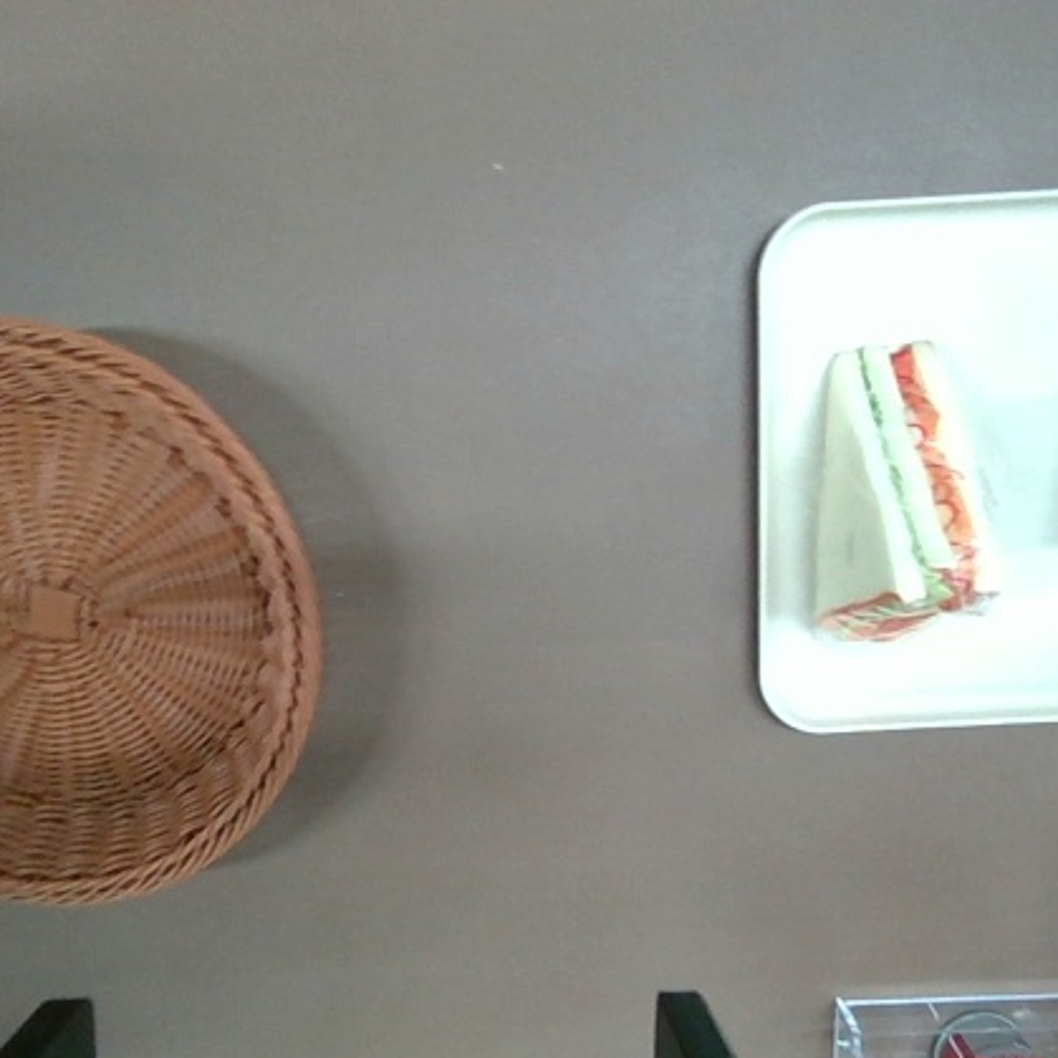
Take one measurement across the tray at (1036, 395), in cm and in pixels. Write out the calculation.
Real span ≈ 26.7 cm
Endpoints: (1036, 193), (1036, 720)
Span in pixels = 720 - 193 = 527 px
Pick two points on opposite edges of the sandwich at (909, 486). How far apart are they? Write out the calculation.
Real span ≈ 7.2 cm
Endpoints: (820, 502), (974, 476)
Span in pixels = √((974 - 820)² + (502 - 476)²) = 156 px
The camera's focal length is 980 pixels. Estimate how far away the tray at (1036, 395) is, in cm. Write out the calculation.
Depth = focal length × real span / span in pixels = 980 × 26.7 / 527 = 49.7 cm
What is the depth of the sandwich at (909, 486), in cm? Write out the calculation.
Depth = focal length × real span / span in pixels = 980 × 7.2 / 156 = 45.2 cm
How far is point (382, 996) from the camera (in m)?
0.573
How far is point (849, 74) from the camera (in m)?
0.459
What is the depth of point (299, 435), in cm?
50.3
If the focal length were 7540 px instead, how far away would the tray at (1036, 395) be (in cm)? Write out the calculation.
Depth = focal length × real span / span in pixels = 7540 × 26.7 / 527 = 382.0 cm
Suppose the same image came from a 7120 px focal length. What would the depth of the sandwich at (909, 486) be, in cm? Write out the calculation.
Depth = focal length × real span / span in pixels = 7120 × 7.2 / 156 = 328.6 cm
